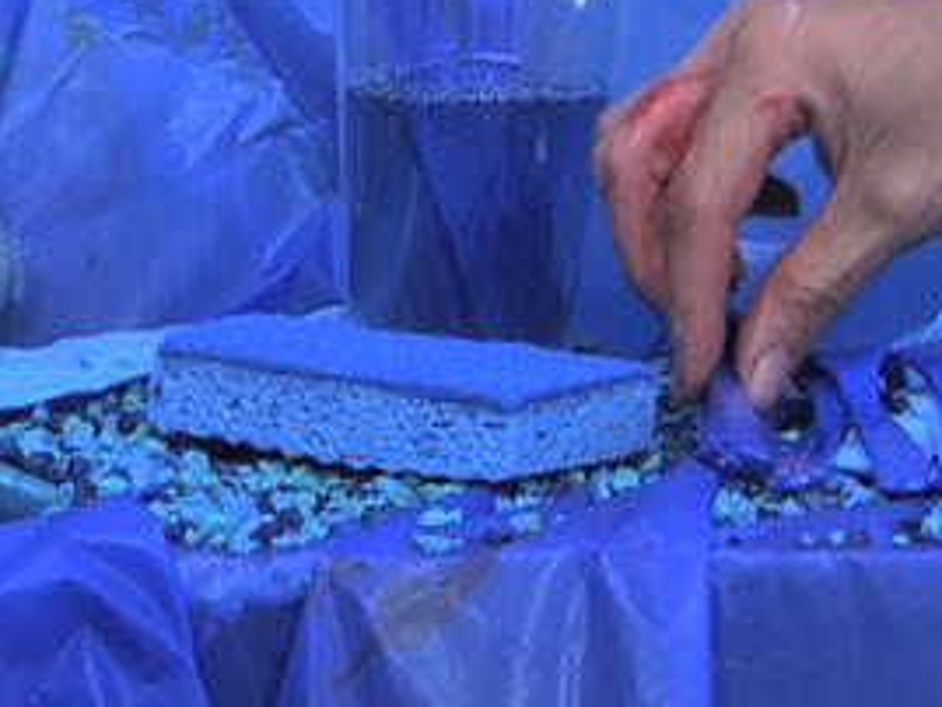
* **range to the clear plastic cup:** 1.4 m
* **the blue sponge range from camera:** 1.3 m
